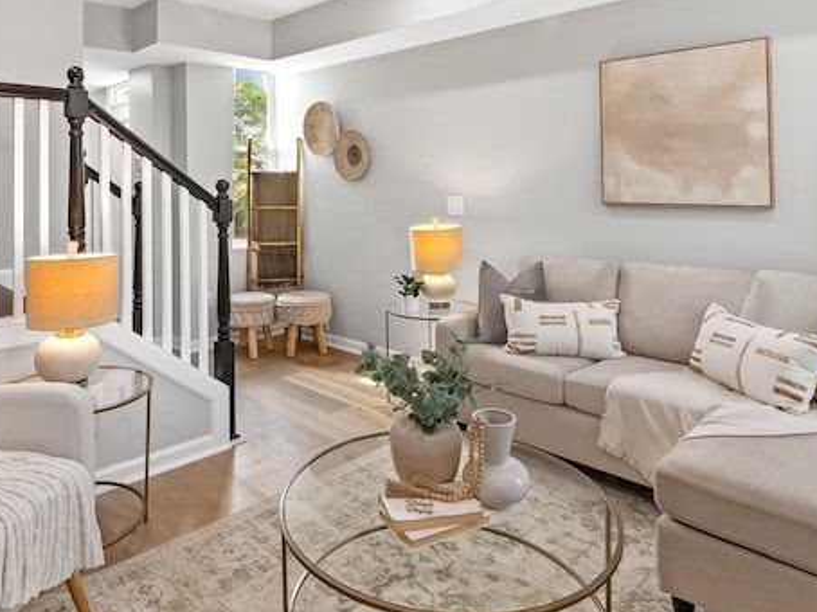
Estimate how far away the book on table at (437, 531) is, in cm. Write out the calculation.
Endpoints: (396, 536), (489, 521)
Real size ≈ 22.1 cm
Size in pixels = √((489 − 396)² + (536 − 521)²) = 94 px
Focal length ≈ 620 px
Distance from the camera = focal length × real size ÷ size in pixels = 620 × 22.1 ÷ 94 = 145.8 cm
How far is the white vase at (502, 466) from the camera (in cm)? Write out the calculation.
Endpoints: (500, 408), (505, 510)
Real size ≈ 25.3 cm
Size in pixels = √((505 − 500)² + (510 − 408)²) = 102 px
Distance from the camera = focal length × real size ÷ size in pixels = 620 × 25.3 ÷ 102 = 153.8 cm
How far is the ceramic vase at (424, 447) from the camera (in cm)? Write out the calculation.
Endpoints: (389, 444), (463, 444)
Real size ≈ 18.7 cm
Size in pixels = 463 − 389 = 74 px
Distance from the camera = focal length × real size ÷ size in pixels = 620 × 18.7 ÷ 74 = 156.7 cm
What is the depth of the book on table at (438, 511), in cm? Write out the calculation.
Endpoints: (380, 513), (483, 516)
Real size ≈ 24.8 cm
Size in pixels = √((483 − 380)² + (516 − 513)²) = 103 px
Distance from the camera = focal length × real size ÷ size in pixels = 620 × 24.8 ÷ 103 = 149.3 cm
